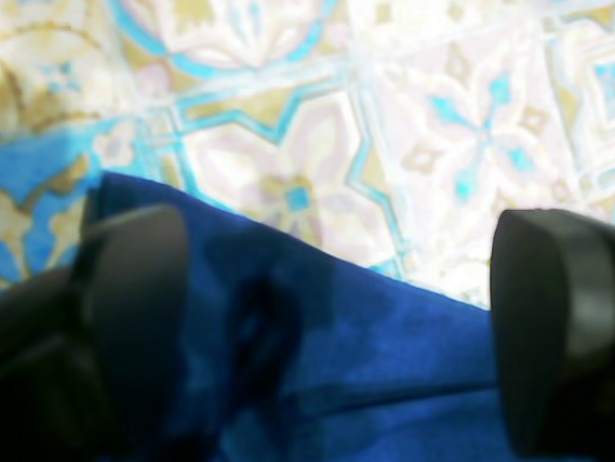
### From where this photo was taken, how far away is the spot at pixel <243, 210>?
20.4 centimeters.

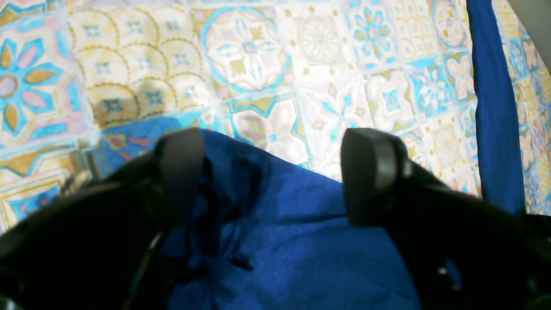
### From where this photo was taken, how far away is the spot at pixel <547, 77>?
56.3 centimeters.

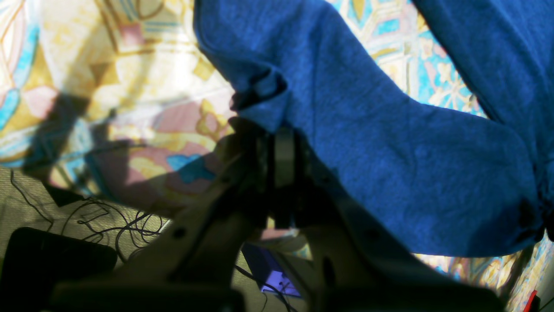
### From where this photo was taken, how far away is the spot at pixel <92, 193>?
9.0 centimeters.

